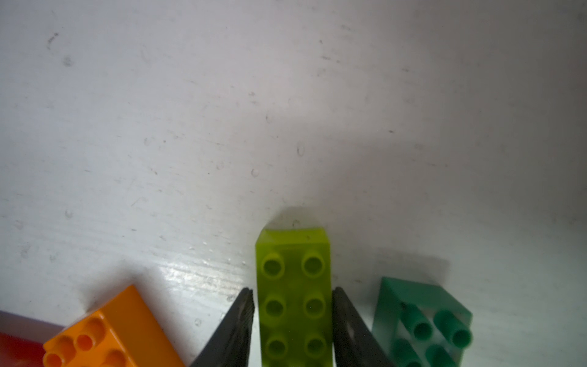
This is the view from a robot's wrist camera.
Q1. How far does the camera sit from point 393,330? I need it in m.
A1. 0.090

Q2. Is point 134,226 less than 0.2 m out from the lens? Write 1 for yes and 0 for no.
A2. 1

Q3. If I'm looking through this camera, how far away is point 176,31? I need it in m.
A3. 0.095

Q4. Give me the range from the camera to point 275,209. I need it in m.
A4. 0.103

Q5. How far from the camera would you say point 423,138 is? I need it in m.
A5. 0.099

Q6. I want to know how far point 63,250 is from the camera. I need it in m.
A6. 0.105

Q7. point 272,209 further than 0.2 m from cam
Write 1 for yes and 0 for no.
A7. 0

